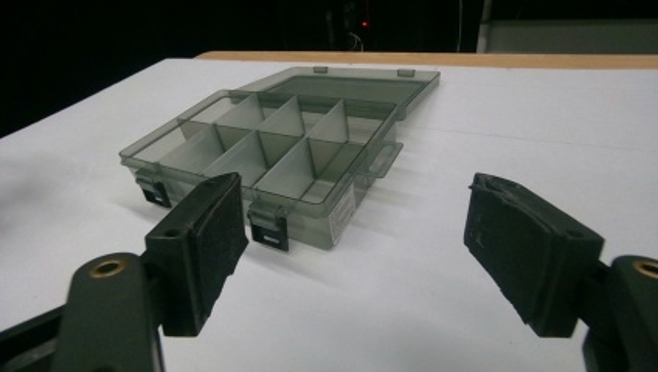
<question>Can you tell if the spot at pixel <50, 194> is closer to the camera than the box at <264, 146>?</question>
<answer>nope</answer>
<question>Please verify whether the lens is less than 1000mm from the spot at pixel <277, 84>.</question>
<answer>yep</answer>
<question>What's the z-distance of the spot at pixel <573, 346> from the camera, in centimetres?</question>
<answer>about 15.0cm</answer>
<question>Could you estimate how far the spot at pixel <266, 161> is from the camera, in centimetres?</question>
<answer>about 28.8cm</answer>
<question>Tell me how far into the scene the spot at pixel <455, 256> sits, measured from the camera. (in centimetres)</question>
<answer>about 19.7cm</answer>
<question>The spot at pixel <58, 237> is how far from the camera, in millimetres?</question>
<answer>about 268mm</answer>
